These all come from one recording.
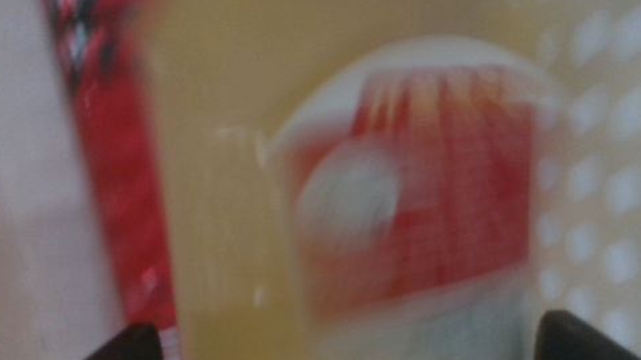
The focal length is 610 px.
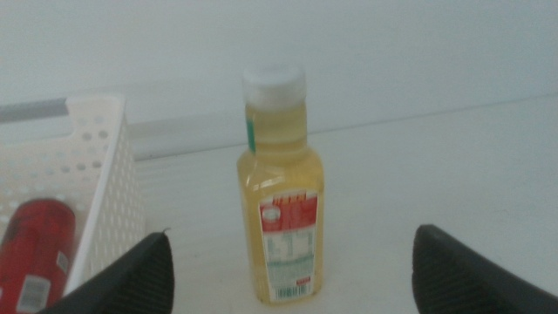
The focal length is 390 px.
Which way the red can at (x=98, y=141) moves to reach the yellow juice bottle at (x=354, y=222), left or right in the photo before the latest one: right.
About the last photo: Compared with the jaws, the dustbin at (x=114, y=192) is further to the left in the image.
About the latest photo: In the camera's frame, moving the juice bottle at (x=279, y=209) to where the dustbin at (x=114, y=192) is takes 0.117m to the left, 0.011m up and 0.010m forward.
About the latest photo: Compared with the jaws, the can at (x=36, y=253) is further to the left in the image.
